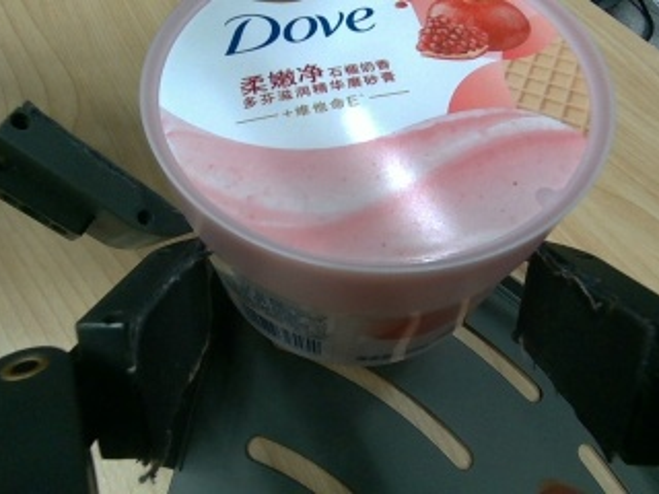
Q1. From the camera's point of view, which is nearer: the tub at column 369, row 155 or the dark grey slotted plate at column 379, row 422? Reply in plain English.
A1. Looks like the tub.

Q2. Which one is less deep in the scene, the surface at column 627, row 151 or the surface at column 151, row 301? Reply in plain English.
A2. The surface at column 151, row 301 sits closer.

Q3. Determine the distance from the tub at column 369, row 155 to the dark grey slotted plate at column 379, row 422. I need it in inches. Reply in plain English.
A3. Close to 5.0 inches.

Q4. Compute the depth of the surface at column 159, row 81 in camera coordinates. I need it in inches. Reply in plain English.
A4. It's about 3.1 inches away.

Q5. dist the surface at column 608, row 410 to the surface at column 248, row 359? I need it in inches. Reply in plain English.
A5. Around 4.9 inches.

Q6. Which sits closer to the camera, the surface at column 229, row 359 or the surface at column 174, row 93, in this frame? Reply in plain English.
A6. The surface at column 174, row 93, by the look of it.

Q7. How far away from the viewer does the surface at column 608, row 410 sit? I need it in inches. Reply in plain English.
A7. Roughly 2.9 inches from the viewpoint.

